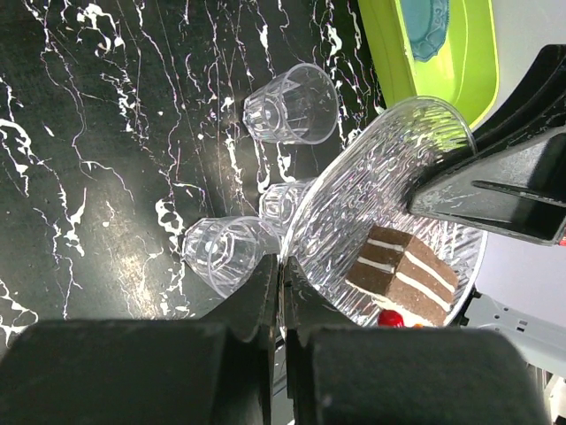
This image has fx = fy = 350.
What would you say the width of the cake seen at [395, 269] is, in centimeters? It measures about 3.7cm.
